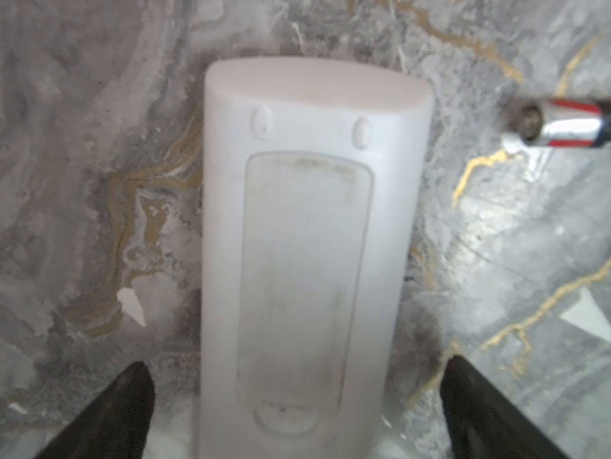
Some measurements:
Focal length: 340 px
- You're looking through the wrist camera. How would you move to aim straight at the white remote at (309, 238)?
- right 0.4 cm / up 4.5 cm
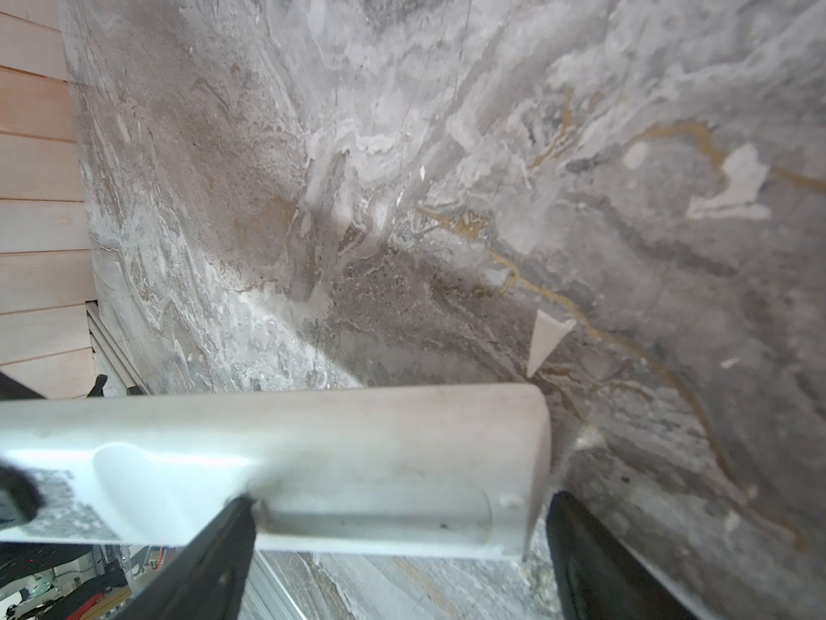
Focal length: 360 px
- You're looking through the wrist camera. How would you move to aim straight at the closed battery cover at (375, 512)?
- left 0.4 cm / up 0.9 cm
